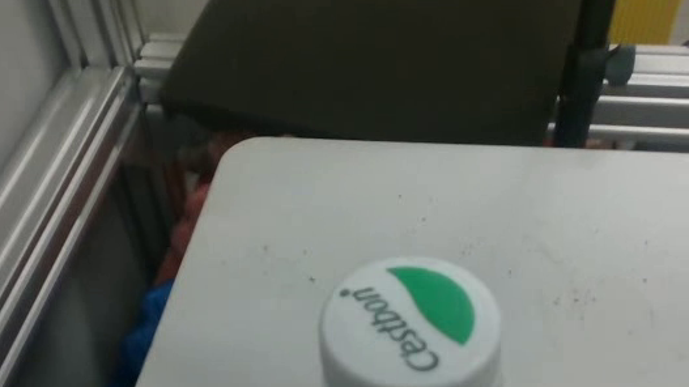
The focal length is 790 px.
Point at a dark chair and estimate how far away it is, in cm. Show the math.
Position in the image: (375, 56)
Edges: (171, 66), (632, 66)
Span in pixels = 632 − 171 = 461 px
Actual span ≈ 36.6 cm
Depth = focal length × actual span / span in pixels = 790 × 36.6 / 461 = 62.7 cm
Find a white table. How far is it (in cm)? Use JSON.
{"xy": [585, 233], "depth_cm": 49.7}
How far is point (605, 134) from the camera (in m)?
0.702
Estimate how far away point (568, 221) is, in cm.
50.6
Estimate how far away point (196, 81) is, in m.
0.676
